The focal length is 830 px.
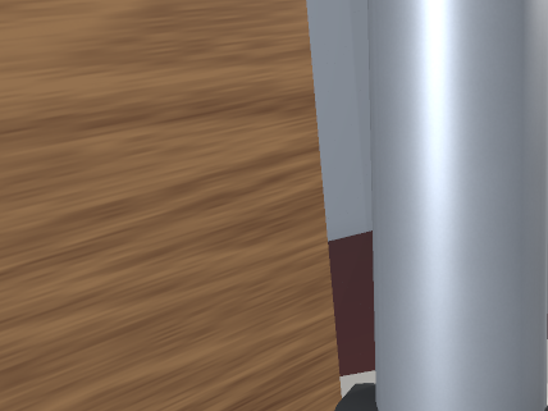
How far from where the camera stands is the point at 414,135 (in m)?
0.229

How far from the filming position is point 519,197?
8.93 inches

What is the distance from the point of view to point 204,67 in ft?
1.069

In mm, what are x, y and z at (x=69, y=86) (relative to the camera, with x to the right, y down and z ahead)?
(-70, -41, 290)

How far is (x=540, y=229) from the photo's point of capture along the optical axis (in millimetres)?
235

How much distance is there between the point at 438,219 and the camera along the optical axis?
227 mm

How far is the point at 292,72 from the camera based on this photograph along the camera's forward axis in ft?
1.170

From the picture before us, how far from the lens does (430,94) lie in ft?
0.736

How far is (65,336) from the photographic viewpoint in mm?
299

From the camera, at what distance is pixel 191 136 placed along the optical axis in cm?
32.6
